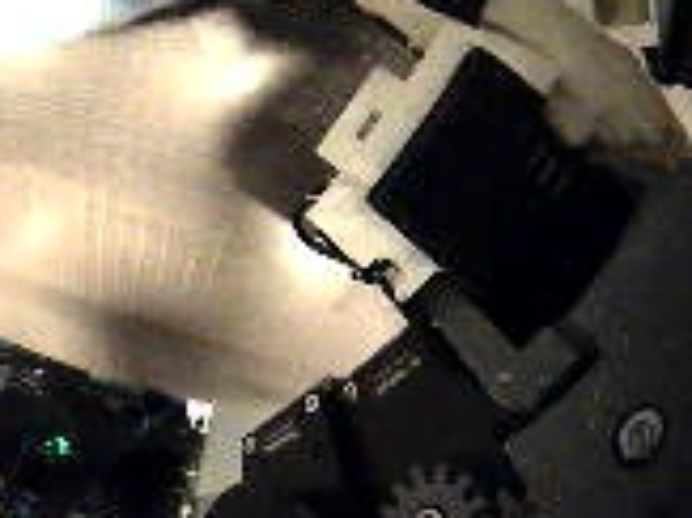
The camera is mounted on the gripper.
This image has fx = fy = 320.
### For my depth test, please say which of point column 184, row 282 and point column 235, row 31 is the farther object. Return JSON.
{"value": "point column 184, row 282"}

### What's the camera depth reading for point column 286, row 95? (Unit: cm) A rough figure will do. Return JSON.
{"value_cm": 9}

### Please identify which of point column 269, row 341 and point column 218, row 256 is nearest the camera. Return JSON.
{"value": "point column 218, row 256"}

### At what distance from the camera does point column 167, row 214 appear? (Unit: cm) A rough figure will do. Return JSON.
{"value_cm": 11}

